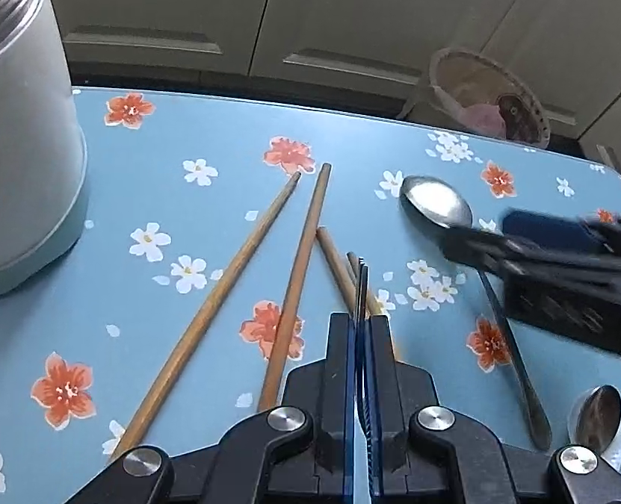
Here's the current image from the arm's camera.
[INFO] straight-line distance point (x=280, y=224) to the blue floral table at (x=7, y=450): 0.174 m
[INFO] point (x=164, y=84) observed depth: 0.902 m
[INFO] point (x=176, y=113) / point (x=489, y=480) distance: 0.248 m
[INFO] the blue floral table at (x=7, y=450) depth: 0.151 m
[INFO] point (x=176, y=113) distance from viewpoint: 0.254 m
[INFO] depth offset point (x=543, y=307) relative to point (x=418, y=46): -0.711 m
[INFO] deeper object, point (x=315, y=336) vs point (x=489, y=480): point (x=315, y=336)
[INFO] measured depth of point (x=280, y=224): 0.237 m
